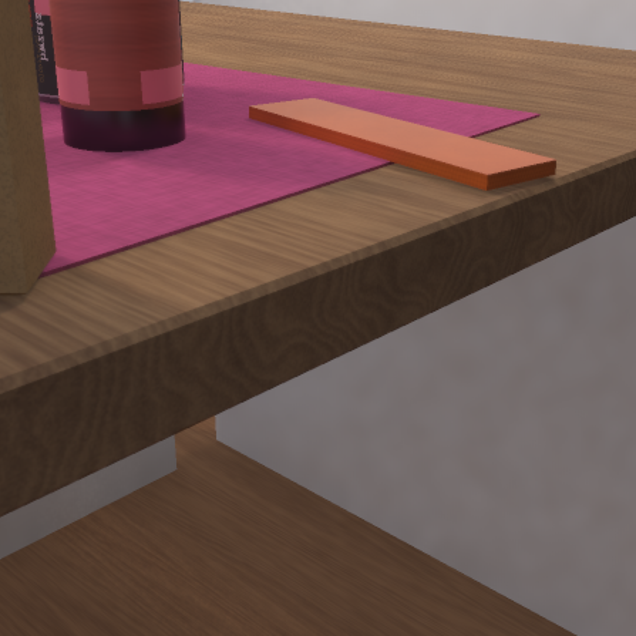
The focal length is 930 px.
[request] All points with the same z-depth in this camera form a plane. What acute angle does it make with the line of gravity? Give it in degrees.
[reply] 24 deg
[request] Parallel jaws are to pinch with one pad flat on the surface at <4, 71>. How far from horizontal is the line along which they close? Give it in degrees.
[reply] 1 deg
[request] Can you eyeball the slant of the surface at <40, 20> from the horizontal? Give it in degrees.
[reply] 90 deg
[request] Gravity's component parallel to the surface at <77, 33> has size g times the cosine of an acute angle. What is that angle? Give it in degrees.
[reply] 0 deg
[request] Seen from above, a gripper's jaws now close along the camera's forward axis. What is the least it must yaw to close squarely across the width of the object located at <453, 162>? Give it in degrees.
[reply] 54 deg
